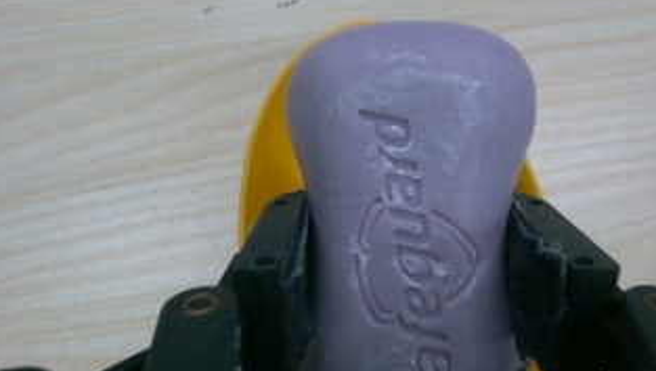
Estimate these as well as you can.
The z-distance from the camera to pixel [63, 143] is 18cm.
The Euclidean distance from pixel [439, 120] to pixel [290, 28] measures 13cm.
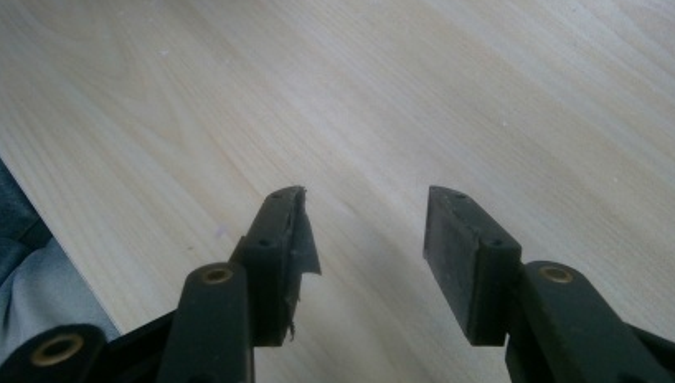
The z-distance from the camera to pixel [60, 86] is 17cm.
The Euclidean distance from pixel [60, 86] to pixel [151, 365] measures 17cm.
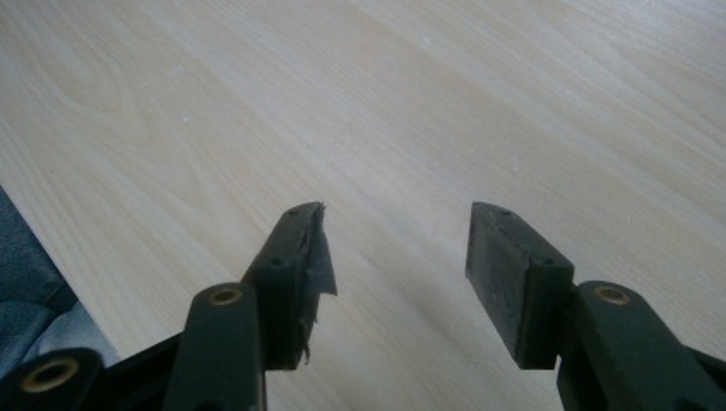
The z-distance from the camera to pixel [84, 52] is 20cm.
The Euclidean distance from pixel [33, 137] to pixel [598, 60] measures 28cm.
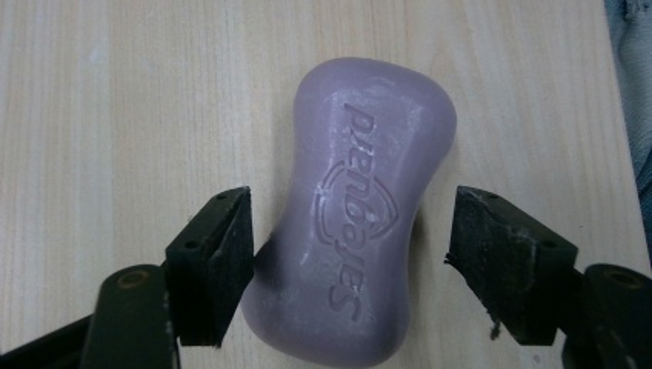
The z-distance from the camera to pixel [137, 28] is 14cm.
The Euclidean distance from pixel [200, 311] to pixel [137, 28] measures 12cm.
